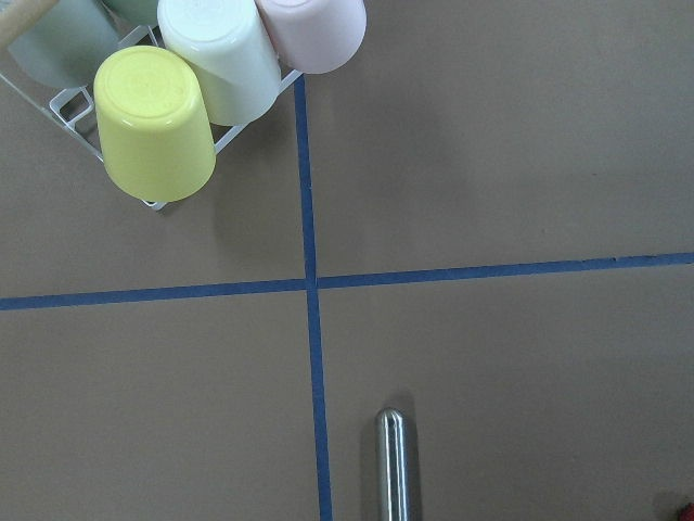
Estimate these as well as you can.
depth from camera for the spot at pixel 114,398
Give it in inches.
16.1
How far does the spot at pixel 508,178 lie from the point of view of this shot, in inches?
17.6
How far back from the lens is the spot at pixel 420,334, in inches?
16.7
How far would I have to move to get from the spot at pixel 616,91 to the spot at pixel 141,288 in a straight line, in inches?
18.0
